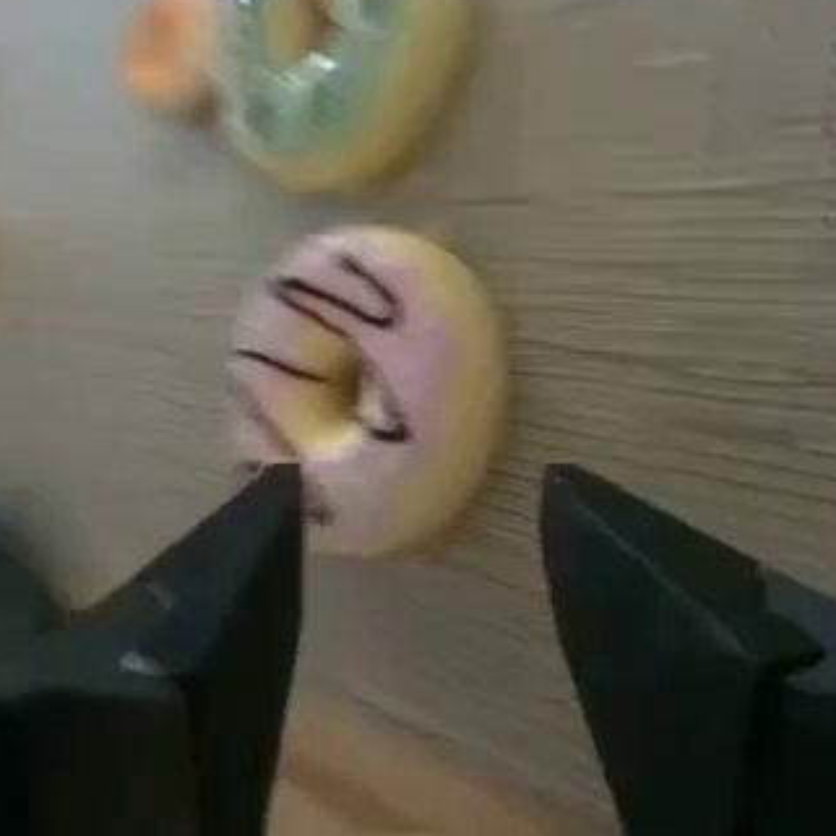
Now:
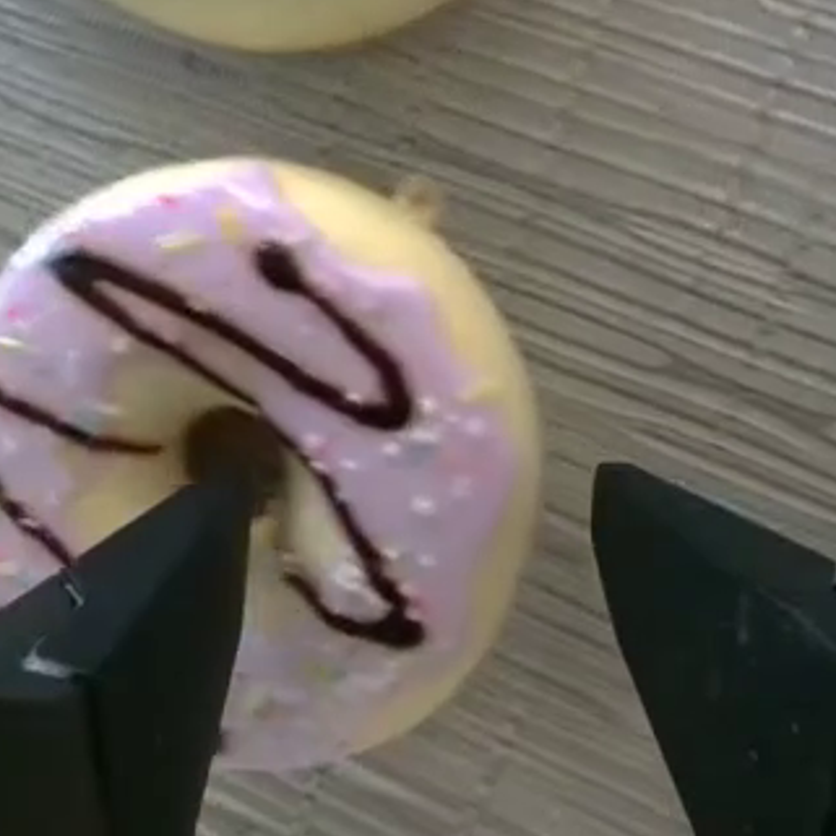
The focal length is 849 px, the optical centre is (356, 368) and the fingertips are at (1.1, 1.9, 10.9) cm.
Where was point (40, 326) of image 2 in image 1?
[264, 315]
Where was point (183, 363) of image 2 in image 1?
[317, 321]
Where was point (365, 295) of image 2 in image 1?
[385, 271]
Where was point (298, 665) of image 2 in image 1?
[360, 462]
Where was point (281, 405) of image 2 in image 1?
[356, 331]
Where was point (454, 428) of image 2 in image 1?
[421, 324]
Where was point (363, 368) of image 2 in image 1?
[382, 303]
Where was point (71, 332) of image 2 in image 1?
[276, 315]
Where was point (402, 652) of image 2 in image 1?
[401, 444]
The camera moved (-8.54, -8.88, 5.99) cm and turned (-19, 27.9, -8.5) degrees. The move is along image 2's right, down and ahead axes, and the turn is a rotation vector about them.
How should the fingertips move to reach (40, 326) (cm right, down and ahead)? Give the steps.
Match in image 1: (264, 315)
Lens distortion: small
Corrected for the turn = (264, 315) rotated by (19, -27.9, 8.5) degrees = (-217, -90)
Parallax in y = -90 − 326 = -416 px
Pixels from centre = -90 − 368 = -458 px
Depth = (focal length × move down − pixels from centre × move ahead) / parallax = (849 × (-8.88) − (-458) × 5.99) / (-416) = (-7539.12 − (-2743.42)) / (-416) = -4795.7 / (-416) = 11.5 cm
Right of the camera = (x − centre x) × depth / focal length = (40 − 356) × 11.5 / 849 = -4.3 cm
Down from the camera = (y − centre y) × depth / focal length = (326 − 368) × 11.5 / 849 = -0.6 cm
Offset = (right, down, depth) − fingertips = (-4.3, -0.6, 11.5) − (1.1, 1.9, 10.9) = (-5.4, -2.5, 0.6) cm
Would closing now pinch that exact spot? no
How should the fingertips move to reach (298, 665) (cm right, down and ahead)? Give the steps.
Match in image 1: (360, 462)
Lens distortion: small
Corrected for the turn = (360, 462) rotated by (19, -27.9, 8.5) degrees = (-89, 130)
Parallax in y = 130 − 665 = -535 px
Pixels from centre = 130 − 368 = -238 px
Depth = (focal length × move down − pixels from centre × move ahead) / parallax = (849 × (-8.88) − (-238) × 5.99) / (-535) = (-7539.12 − (-1425.62)) / (-535) = -6113.5 / (-535) = 11.4 cm
Right of the camera = (x − centre x) × depth / focal length = (298 − 356) × 11.4 / 849 = -0.8 cm
Down from the camera = (y − centre y) × depth / focal length = (665 − 368) × 11.4 / 849 = 4.0 cm
Offset = (right, down, depth) − fingertips = (-0.8, 4.0, 11.4) − (1.1, 1.9, 10.9) = (-1.9, 2.1, 0.5) cm
Would closing now pinch that exact spot? no
